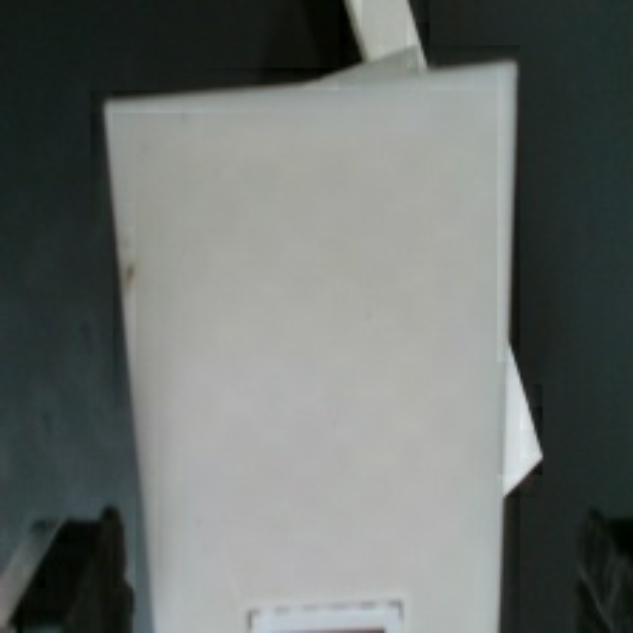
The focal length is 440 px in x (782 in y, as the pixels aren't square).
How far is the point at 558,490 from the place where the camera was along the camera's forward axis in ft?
0.818

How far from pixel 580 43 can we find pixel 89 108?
24.1 cm

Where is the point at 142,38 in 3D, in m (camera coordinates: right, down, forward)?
(-0.087, -0.075, 0.218)

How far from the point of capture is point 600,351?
23.7cm

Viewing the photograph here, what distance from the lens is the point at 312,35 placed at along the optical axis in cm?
21.7

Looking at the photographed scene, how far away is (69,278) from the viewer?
238 mm

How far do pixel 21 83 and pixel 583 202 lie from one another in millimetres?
284

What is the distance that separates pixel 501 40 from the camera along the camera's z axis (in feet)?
0.707

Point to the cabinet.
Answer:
(312, 312)

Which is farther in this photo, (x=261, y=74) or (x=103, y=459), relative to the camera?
(x=103, y=459)

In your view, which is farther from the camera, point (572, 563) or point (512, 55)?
point (572, 563)

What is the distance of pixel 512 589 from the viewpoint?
259 mm

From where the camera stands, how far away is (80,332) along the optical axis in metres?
0.242

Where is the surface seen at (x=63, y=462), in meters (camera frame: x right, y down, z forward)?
(-0.146, 0.048, 0.254)

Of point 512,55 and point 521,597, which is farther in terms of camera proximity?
point 521,597

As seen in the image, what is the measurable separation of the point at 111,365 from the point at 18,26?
0.105 metres

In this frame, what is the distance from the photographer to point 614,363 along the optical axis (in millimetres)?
238
